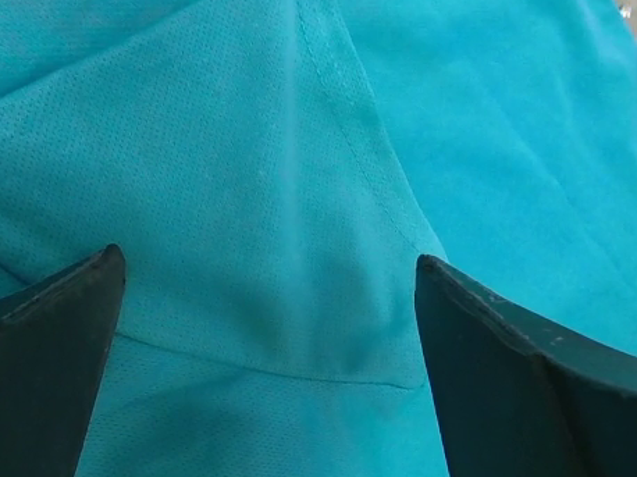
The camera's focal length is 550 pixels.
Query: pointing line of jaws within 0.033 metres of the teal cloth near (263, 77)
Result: Yes.
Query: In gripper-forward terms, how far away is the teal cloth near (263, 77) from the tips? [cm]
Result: 5.7
